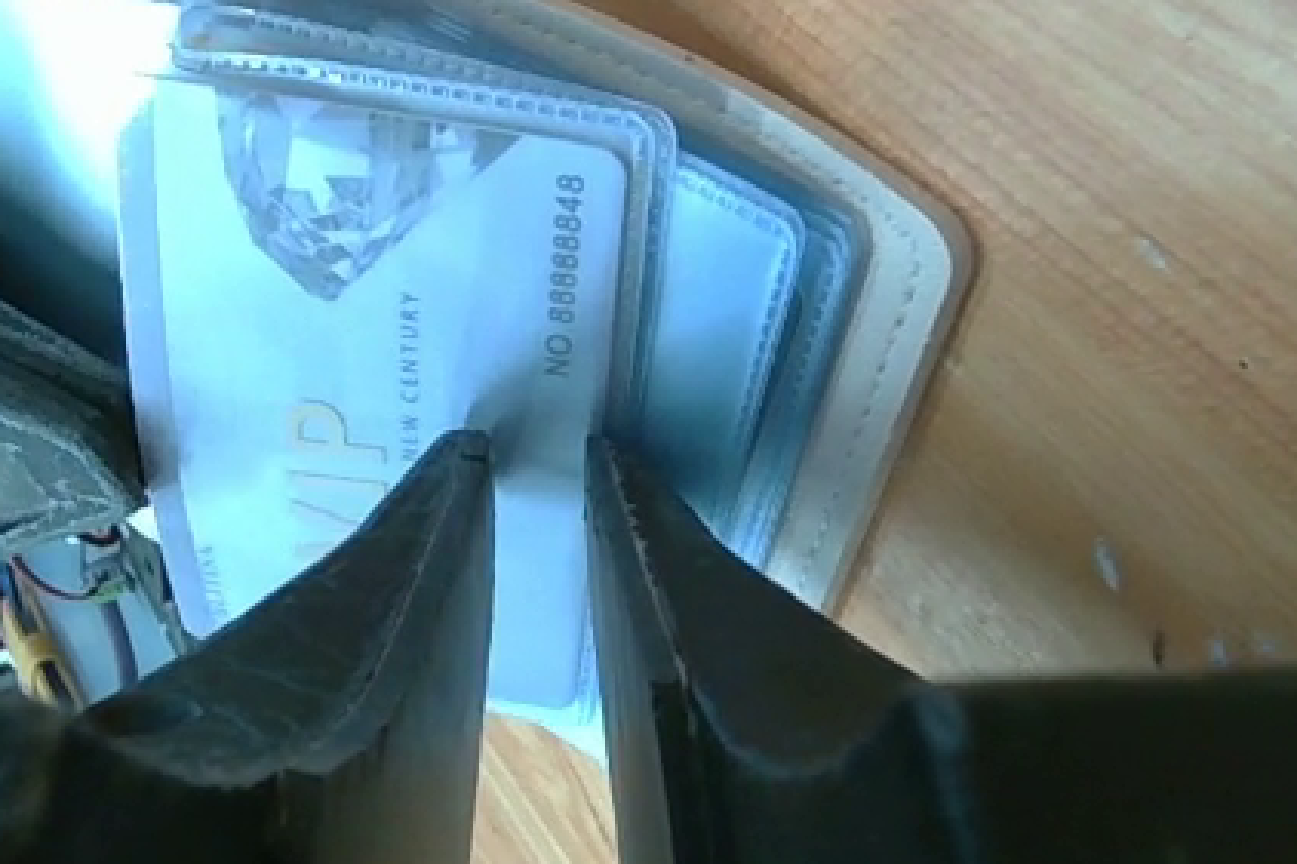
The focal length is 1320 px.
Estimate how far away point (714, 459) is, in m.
0.143
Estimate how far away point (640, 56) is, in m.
0.137
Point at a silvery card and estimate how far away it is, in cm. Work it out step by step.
Pixel: (370, 244)
Edge pixels: (131, 348), (602, 423)
Span in pixels = √((602 − 131)² + (423 − 348)²) = 477 px
Physical span ≈ 5.4 cm
Distance = focal length × physical span ÷ span in pixels = 1320 × 5.4 ÷ 477 = 14.9 cm
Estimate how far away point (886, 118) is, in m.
0.118
